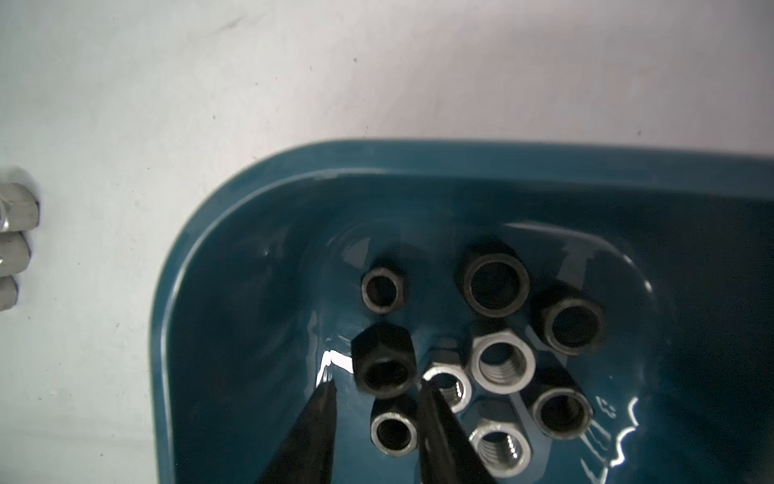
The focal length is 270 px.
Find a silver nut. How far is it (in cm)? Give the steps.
Location: (504, 375)
Edges: (498, 393), (505, 327)
Size in pixels = sqrt((505 - 498)^2 + (393 - 327)^2) = 66 px
Physical size: about 2.4 cm
Depth = focal length * physical size / size in pixels = 270 * 2.4 / 66 = 9.8 cm
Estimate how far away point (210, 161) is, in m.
0.12
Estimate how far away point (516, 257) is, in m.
0.10
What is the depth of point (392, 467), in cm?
12.9
